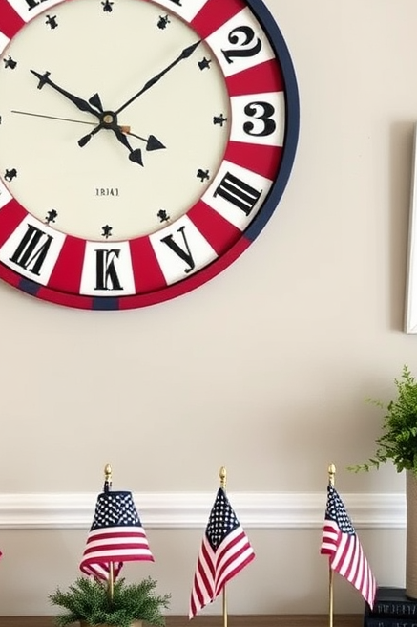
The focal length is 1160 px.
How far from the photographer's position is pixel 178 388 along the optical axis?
2.54 m

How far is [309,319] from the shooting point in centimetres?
258

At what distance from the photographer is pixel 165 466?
2.53 metres

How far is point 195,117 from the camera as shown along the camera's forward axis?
2526mm

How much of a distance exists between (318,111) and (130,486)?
0.91 m

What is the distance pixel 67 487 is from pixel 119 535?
0.32 meters

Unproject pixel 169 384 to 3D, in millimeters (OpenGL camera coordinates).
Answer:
(-86, -156, -2535)

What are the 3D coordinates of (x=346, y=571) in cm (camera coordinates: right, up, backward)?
(27, -50, -225)

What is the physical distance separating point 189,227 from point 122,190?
0.16 metres

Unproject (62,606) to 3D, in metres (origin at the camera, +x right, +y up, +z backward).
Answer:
(-0.30, -0.59, -2.30)

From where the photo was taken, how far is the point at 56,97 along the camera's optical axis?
8.19ft

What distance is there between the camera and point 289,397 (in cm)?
257

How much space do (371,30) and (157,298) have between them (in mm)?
744

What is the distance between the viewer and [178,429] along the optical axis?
2.54 meters

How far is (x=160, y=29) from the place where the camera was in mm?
2518

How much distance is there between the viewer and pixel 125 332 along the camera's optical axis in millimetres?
2528

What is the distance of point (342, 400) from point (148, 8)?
3.09 ft

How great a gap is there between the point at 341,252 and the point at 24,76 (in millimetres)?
782
